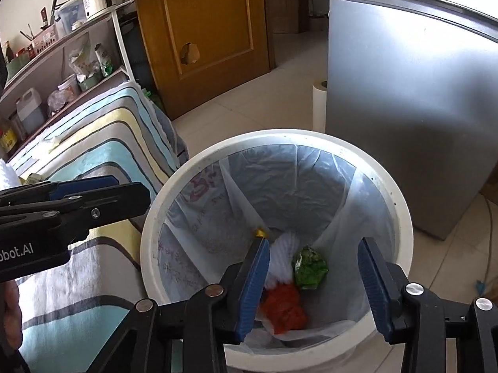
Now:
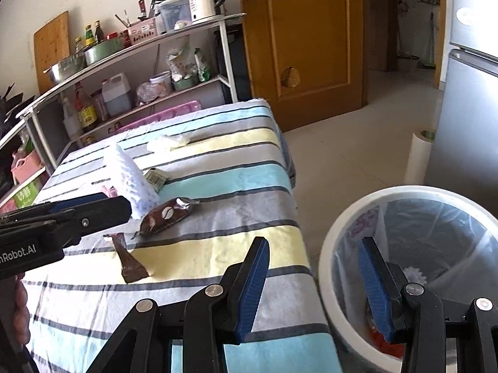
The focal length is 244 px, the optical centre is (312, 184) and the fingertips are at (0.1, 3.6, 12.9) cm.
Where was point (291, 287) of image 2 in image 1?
[91, 260]
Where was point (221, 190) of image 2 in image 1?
[66, 179]
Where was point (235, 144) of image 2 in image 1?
[91, 131]
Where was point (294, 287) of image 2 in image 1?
[93, 259]
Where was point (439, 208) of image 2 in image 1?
[293, 152]
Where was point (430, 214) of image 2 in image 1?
[285, 161]
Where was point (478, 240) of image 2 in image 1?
[349, 183]
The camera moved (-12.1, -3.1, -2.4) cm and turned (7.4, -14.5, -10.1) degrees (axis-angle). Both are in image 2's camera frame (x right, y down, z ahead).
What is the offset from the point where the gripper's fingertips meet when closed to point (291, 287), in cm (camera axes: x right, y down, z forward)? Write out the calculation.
Match in image 1: (91, 260)
Lens distortion: too large to triangulate
Depth ≈ 17.1 cm
Right of the camera ≈ -1.6 cm
Down from the camera ≈ 7.8 cm
From the fingertips = (right, down, depth) - fingertips = (-1.6, 7.8, 17.1) - (0.1, 3.6, 12.9) = (-1.7, 4.2, 4.2) cm
Between the fingers? no
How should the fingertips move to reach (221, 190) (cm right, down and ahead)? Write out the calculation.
Match in image 1: (66, 179)
Lens distortion: too large to triangulate
Depth ≈ 26.1 cm
Right of the camera ≈ -10.3 cm
Down from the camera ≈ 0.8 cm
From the fingertips = (right, down, depth) - fingertips = (-10.3, 0.8, 26.1) - (0.1, 3.6, 12.9) = (-10.4, -2.8, 13.2) cm
Between the fingers? no
